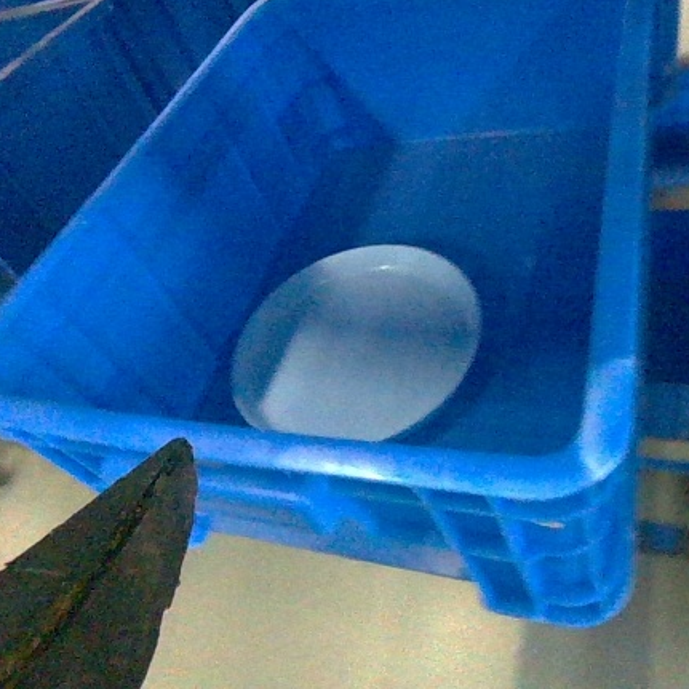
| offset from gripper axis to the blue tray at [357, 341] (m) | 0.048 to the left and 0.184 down |
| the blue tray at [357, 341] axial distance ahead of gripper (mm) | 329 |
